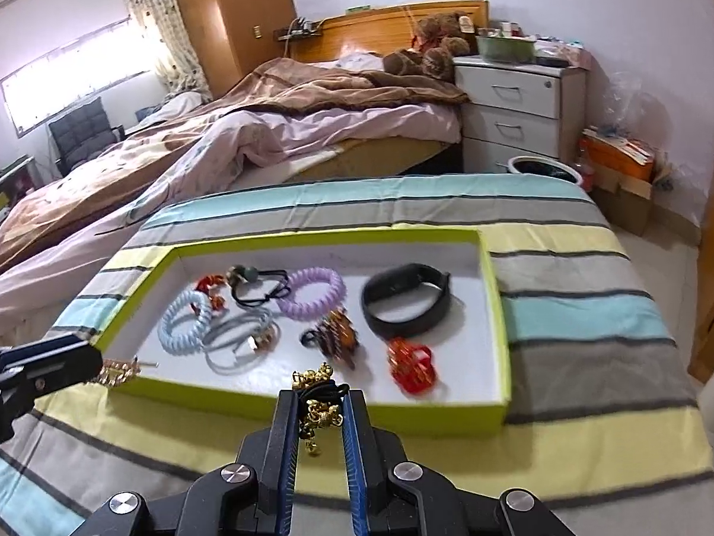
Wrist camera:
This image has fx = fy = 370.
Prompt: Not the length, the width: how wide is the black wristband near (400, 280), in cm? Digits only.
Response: 6.2

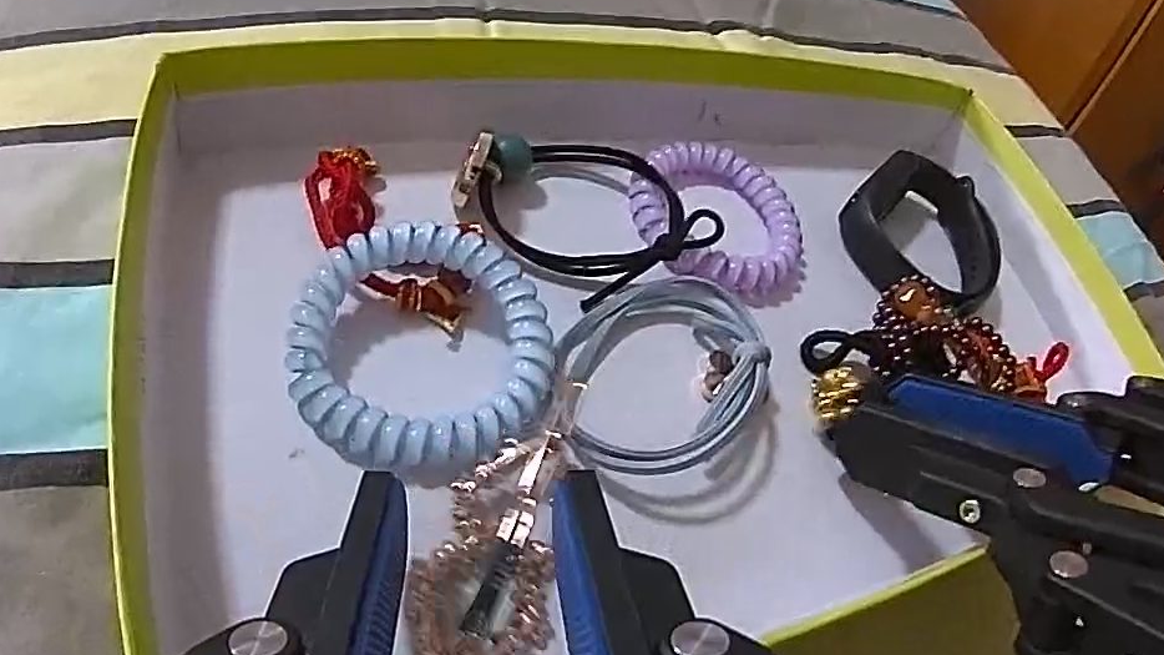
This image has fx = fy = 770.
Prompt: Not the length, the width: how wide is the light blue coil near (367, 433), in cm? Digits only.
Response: 5.5

